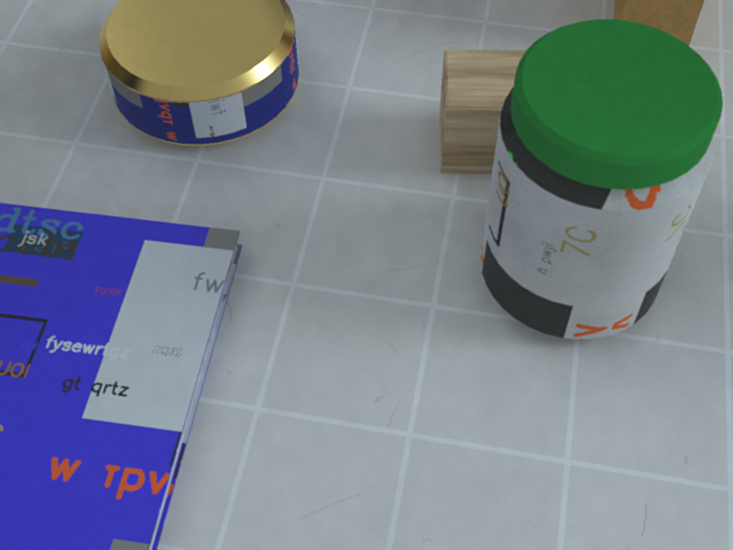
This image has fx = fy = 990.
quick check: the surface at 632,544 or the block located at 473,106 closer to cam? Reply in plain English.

The surface at 632,544 is nearer.

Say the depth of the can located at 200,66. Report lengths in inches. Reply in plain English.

It's roughly 16.2 in from the lens.

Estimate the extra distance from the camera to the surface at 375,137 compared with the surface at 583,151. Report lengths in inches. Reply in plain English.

Just about 5.5 in.

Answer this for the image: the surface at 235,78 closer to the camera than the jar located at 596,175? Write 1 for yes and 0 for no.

0

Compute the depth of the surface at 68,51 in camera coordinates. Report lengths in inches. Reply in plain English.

Depth: 18.4 in.

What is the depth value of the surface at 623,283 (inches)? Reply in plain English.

That's 13.4 in.

